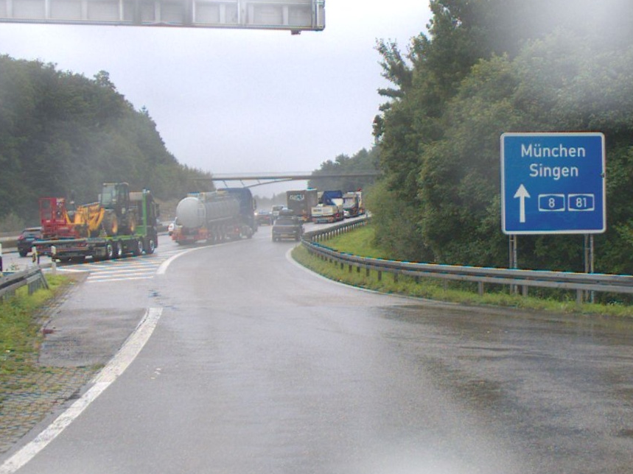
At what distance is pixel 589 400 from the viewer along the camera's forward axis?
1061 cm

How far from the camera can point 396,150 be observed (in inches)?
2007

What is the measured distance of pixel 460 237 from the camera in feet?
121

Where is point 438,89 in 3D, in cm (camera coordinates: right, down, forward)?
(445, -513, 4296)

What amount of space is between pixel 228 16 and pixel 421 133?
18.9 m

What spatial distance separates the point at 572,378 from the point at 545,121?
21047 millimetres

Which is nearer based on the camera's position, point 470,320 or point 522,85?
point 470,320

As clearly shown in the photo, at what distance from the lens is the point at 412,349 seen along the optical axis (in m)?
16.1

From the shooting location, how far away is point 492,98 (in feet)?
111

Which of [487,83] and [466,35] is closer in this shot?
[487,83]

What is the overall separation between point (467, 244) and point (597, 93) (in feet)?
19.9

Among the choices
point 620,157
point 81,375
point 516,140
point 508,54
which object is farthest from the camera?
point 508,54

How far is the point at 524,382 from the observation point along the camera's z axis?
1210 cm

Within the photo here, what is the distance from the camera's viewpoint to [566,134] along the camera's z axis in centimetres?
3206

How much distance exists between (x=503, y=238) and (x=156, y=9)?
12.5 meters

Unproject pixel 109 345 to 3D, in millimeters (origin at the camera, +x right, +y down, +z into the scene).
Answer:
(-2760, 1387, 16169)

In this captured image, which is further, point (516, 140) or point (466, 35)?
point (466, 35)

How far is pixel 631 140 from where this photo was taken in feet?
104

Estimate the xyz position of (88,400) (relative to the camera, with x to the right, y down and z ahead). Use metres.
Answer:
(-2.05, 1.41, 10.91)

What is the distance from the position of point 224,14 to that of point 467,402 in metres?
16.5

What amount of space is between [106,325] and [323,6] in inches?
372

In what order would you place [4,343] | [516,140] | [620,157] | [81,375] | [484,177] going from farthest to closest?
[484,177], [620,157], [516,140], [4,343], [81,375]

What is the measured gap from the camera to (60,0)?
82.6ft
